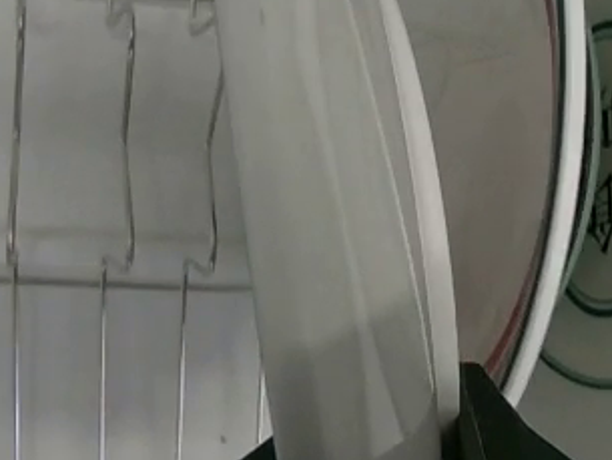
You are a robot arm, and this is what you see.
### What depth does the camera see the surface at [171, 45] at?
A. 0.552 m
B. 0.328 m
B.

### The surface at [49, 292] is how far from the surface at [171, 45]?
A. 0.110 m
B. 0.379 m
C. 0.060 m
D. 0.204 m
A.

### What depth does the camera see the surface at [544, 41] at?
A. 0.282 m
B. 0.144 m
B.

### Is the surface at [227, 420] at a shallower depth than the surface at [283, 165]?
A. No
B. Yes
A.

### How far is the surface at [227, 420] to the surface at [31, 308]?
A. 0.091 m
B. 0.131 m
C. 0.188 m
A.

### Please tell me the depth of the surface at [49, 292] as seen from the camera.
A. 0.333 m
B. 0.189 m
A.

